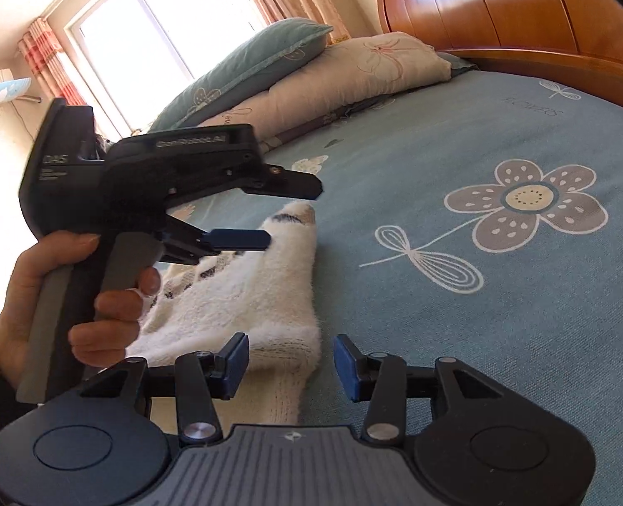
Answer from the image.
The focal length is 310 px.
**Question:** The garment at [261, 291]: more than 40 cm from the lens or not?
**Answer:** No

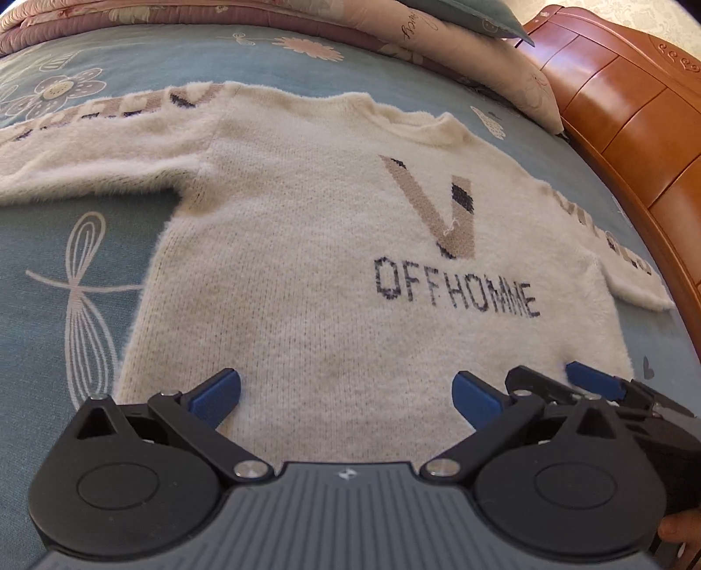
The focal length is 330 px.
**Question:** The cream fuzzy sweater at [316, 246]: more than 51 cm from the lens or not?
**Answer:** No

